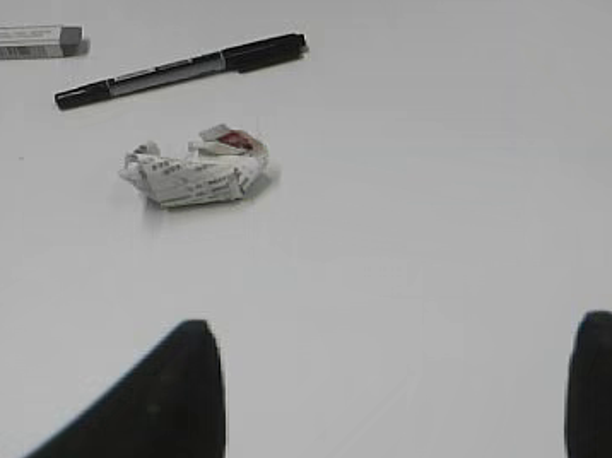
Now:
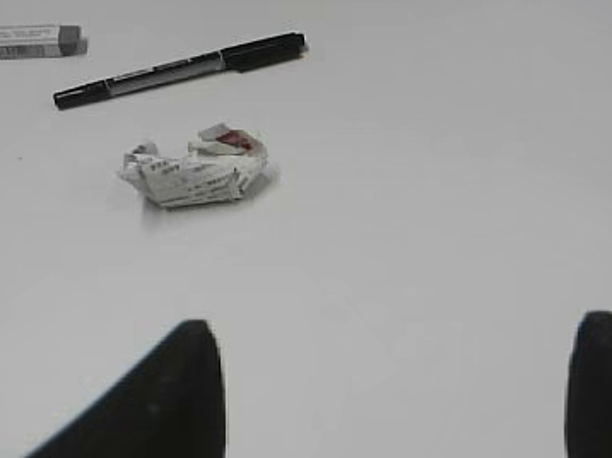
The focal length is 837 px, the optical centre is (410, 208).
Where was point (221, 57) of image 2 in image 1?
[222, 57]
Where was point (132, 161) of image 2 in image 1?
[133, 161]
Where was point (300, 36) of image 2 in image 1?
[300, 37]
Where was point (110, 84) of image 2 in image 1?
[111, 85]
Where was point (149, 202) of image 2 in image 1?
[150, 202]
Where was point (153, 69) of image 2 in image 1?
[154, 69]
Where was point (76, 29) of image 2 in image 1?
[77, 30]
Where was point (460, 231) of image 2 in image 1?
[460, 231]
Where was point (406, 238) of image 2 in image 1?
[406, 238]
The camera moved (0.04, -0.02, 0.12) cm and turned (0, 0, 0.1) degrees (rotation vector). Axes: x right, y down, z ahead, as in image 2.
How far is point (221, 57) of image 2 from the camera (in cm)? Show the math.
Same point in image 1: (222, 57)
Lens distortion: small
Without the rotation = (222, 57) rotated by (0, 0, -0.1) degrees = (222, 57)
Shift in x = 222 − 221 = 1 px, too small to triangulate
Depth by eye ≈ 46.7 cm
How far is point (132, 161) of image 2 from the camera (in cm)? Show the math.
Same point in image 1: (133, 161)
Lens distortion: small
Without the rotation = (133, 161) rotated by (0, 0, -0.1) degrees = (133, 161)
Shift in x = 133 − 132 = 1 px, too small to triangulate
Depth by eye ≈ 39.5 cm
